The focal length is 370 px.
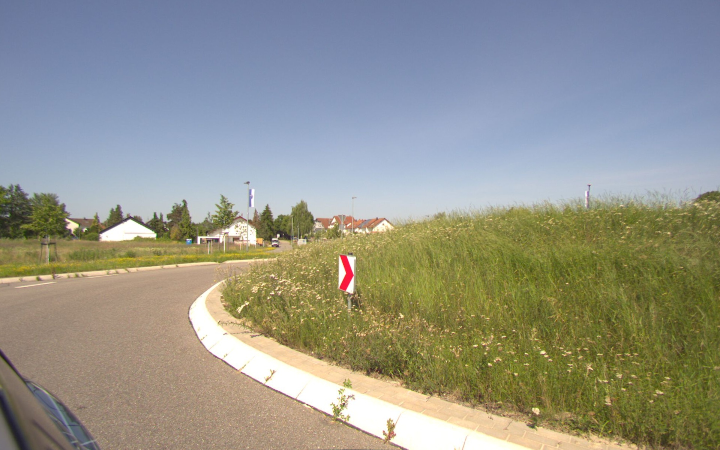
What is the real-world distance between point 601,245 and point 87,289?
1369cm

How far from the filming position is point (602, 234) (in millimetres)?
6910

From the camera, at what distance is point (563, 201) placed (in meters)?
8.81

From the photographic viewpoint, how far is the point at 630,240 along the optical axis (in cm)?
555

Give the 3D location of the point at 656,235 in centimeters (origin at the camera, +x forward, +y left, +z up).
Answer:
(581, -469, -17)

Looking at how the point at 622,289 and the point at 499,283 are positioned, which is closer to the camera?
the point at 622,289

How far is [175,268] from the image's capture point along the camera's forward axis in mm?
19934

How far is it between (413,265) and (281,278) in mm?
3513

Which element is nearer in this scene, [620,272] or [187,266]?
[620,272]

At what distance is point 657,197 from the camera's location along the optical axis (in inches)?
300

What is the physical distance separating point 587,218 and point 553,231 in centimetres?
102

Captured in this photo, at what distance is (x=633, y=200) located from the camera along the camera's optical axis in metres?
8.50

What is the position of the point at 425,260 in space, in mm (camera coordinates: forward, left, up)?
(5845, -1117, -555)

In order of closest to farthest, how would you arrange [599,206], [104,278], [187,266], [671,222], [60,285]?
[671,222]
[599,206]
[60,285]
[104,278]
[187,266]

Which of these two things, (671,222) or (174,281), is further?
(174,281)

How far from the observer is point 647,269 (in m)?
4.55

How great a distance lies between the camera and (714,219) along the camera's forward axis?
673cm

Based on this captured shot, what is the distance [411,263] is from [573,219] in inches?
153

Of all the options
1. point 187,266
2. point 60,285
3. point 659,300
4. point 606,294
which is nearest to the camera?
point 659,300

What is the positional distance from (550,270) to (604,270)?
65 centimetres

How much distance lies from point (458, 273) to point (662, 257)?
2.63 m

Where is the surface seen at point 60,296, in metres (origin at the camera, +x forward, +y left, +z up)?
(10.15, 7.96, -1.91)

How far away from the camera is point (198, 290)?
11.0 metres
